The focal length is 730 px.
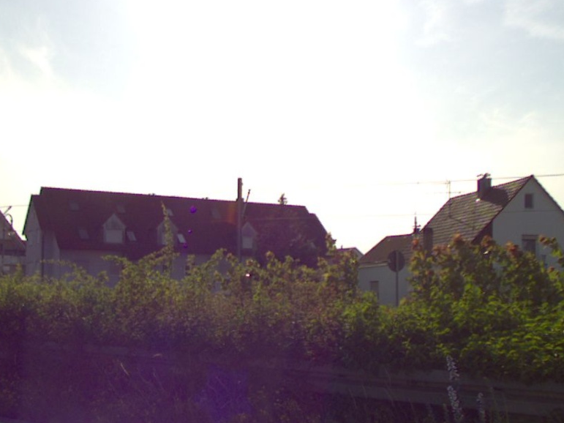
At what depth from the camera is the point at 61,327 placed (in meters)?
8.35

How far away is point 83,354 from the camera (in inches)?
323

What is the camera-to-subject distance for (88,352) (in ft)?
26.7

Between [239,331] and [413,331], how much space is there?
164 centimetres

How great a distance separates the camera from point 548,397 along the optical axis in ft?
18.2

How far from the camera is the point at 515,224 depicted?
4499 cm

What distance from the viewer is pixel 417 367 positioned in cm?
599

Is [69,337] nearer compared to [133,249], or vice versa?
[69,337]

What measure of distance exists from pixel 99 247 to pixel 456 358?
57577 mm

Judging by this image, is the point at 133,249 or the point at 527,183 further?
the point at 133,249

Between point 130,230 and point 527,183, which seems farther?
point 130,230

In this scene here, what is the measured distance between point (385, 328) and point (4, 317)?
5239mm

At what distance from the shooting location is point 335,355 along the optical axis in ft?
21.0

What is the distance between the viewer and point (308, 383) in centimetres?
650

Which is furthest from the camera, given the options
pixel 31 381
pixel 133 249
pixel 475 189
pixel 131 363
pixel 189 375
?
pixel 133 249

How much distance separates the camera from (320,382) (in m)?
6.47

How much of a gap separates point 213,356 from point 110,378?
1.58m

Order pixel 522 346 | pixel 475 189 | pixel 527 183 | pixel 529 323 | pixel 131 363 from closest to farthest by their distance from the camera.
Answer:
pixel 522 346 → pixel 529 323 → pixel 131 363 → pixel 527 183 → pixel 475 189

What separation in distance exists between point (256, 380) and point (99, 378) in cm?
209

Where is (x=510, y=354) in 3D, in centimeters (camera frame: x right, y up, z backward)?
(167, -104, -568)

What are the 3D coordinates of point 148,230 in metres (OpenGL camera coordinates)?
(-12.18, -1.58, -65.43)

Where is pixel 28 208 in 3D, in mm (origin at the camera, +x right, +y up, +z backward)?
(-22783, 338, -63268)

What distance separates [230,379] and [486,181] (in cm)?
4442
